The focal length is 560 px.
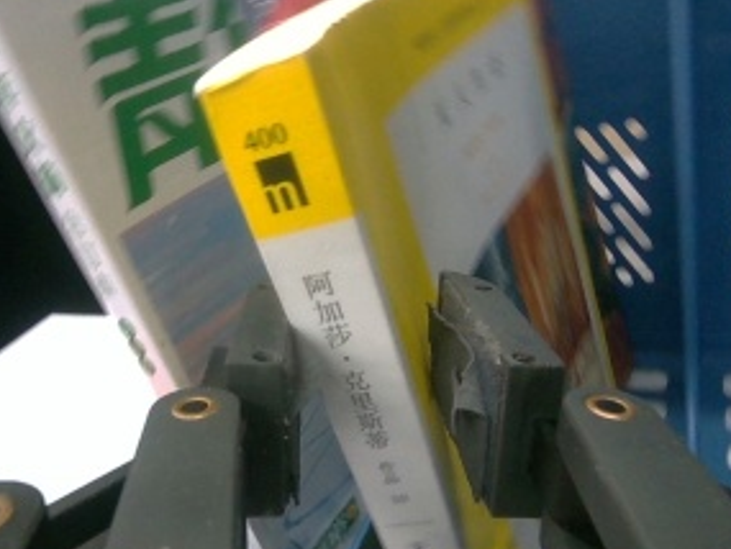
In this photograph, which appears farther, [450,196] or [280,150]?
[450,196]

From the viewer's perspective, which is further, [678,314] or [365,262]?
[678,314]

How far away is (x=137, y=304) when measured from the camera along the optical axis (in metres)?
0.16

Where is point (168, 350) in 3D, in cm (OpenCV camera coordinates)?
(-6.1, 2.3, 16.6)

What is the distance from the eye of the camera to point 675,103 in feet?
0.82

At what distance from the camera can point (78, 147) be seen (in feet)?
0.45

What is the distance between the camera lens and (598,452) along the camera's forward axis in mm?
64

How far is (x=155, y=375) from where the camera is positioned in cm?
17.2

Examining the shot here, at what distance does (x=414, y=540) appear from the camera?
10.5 cm

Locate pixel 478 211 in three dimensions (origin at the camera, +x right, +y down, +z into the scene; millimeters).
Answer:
(30, -17, 151)

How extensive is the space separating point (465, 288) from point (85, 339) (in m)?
0.56

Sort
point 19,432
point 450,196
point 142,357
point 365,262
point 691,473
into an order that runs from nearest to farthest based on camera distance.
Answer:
point 691,473 → point 365,262 → point 450,196 → point 142,357 → point 19,432

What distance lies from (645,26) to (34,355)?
1.958 ft

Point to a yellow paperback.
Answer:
(352,291)

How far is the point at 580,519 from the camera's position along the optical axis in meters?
0.07

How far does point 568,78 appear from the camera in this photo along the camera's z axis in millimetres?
260

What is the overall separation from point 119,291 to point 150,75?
2.42 inches

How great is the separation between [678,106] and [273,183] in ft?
0.76
